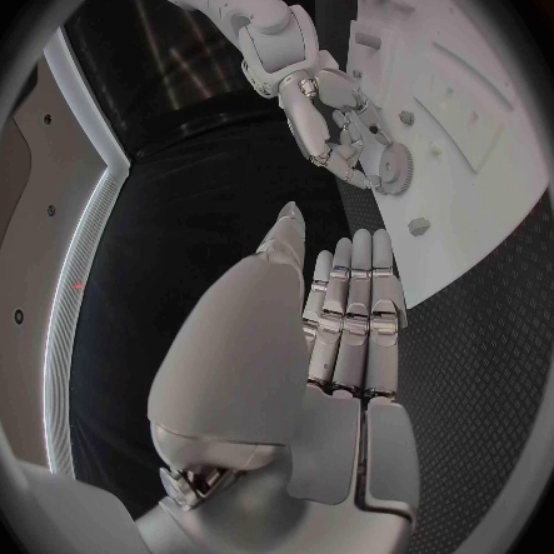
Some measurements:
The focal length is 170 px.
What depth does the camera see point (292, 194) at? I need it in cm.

94.9 cm.

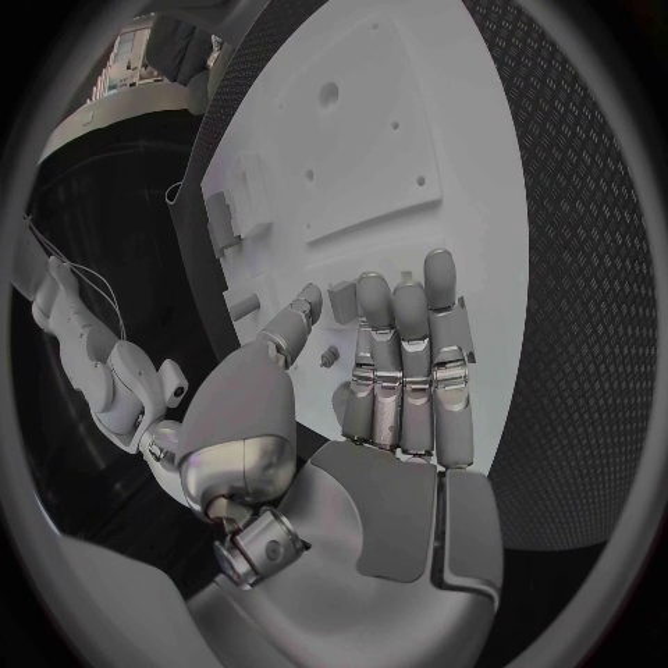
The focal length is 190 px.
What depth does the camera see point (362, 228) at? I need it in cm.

12.7 cm.

